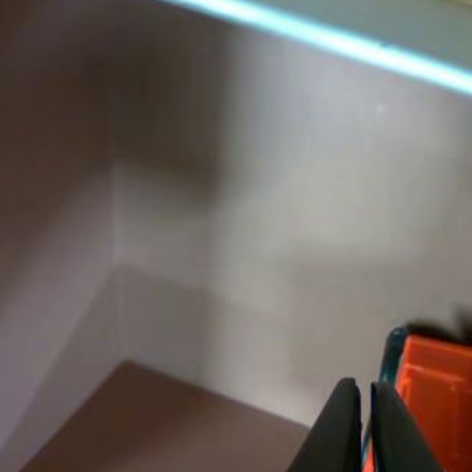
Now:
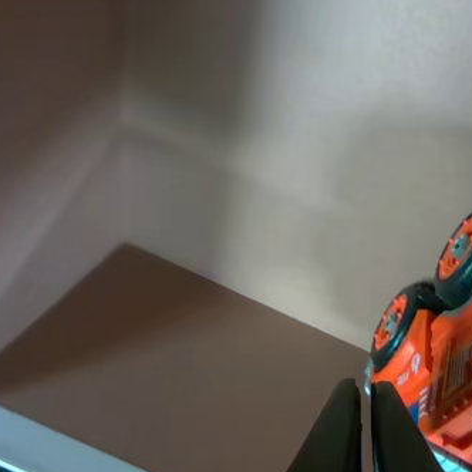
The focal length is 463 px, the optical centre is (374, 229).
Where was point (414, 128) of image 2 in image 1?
[350, 252]
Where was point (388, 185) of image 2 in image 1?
[338, 297]
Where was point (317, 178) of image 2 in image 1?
[280, 296]
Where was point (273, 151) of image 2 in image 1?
[241, 277]
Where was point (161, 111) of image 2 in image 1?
[148, 253]
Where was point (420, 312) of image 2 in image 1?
hidden
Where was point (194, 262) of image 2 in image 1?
[187, 372]
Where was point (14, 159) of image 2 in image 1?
[27, 318]
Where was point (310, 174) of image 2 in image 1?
[274, 293]
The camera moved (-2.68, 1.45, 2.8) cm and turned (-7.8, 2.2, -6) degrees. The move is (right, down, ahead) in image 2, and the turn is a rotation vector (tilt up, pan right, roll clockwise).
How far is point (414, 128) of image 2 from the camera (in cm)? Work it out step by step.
In image 1: (350, 252)
Lens distortion: small
Without the rotation = (350, 252) rotated by (7.8, -2.2, 6) degrees = (333, 185)
Shift in x = 333 - 414 = -81 px
Pixels from centre = 333 - 374 = -41 px
Depth = (focal length · move right - pixels from centre · move ahead) / shift = (463 · (-2.68) - (-41) · 2.8) / (-81) = (-1240.84 - (-114.8)) / (-81) = -1126.04 / (-81) = 13.9 cm
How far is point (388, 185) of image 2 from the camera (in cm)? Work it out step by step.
In image 1: (338, 297)
Lens distortion: small
Without the rotation = (338, 297) rotated by (7.8, -2.2, 6) degrees = (317, 229)
Shift in x = 317 - 388 = -71 px
Pixels from centre = 317 - 374 = -57 px
Depth = (focal length · move right - pixels from centre · move ahead) / shift = (463 · (-2.68) - (-57) · 2.8) / (-71) = (-1240.84 - (-159.6)) / (-71) = -1081.24 / (-71) = 15.2 cm
